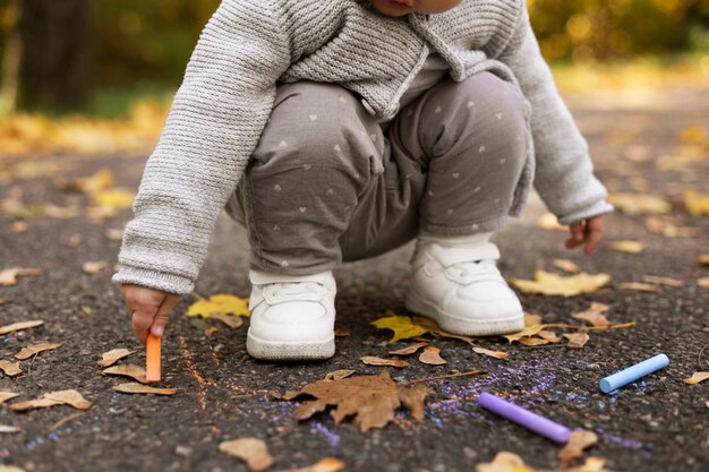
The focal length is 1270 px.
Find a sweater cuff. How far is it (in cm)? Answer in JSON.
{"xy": [153, 280], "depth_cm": 95.3}
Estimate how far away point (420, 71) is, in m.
1.050
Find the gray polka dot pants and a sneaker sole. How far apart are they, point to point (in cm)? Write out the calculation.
Gray polka dot pants: at (378, 172), depth: about 102.4 cm
Sneaker sole: at (463, 325), depth: about 105.7 cm
Difference across the image: about 14.4 cm
Depth difference = 105.7 - 102.4 = 3.3 cm
Straight-line distance = sqrt(difference across the image^2 + depth difference^2) = sqrt(14.4^2 + 3.3^2) = 14.8 cm
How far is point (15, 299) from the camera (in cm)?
116.2
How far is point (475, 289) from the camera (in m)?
1.069
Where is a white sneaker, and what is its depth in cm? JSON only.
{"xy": [463, 290], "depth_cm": 107.2}
